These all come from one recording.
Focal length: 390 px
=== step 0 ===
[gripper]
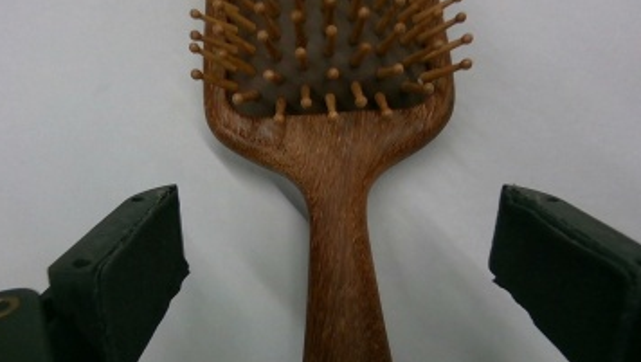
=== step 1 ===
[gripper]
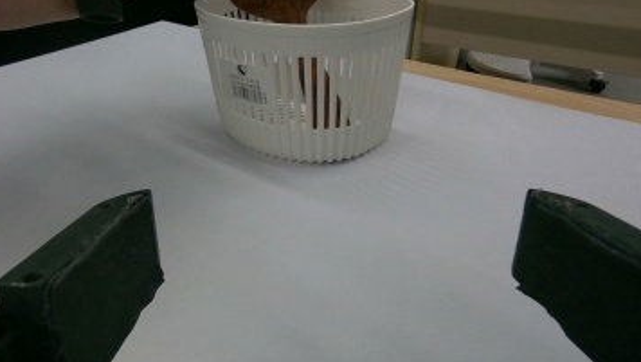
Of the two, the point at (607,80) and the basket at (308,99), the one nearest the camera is the basket at (308,99).
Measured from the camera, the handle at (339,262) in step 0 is 111 mm away.
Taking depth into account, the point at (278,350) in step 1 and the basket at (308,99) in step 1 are 154 mm apart.
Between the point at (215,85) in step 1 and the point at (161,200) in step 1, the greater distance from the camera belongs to the point at (215,85) in step 1.
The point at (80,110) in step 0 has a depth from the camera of 143 mm.
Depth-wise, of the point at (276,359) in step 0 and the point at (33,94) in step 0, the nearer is the point at (276,359) in step 0.
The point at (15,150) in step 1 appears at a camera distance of 308 mm.
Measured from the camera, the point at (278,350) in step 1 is 173 mm away.
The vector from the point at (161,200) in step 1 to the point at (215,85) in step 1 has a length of 99 mm.
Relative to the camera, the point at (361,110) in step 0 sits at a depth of 125 mm.
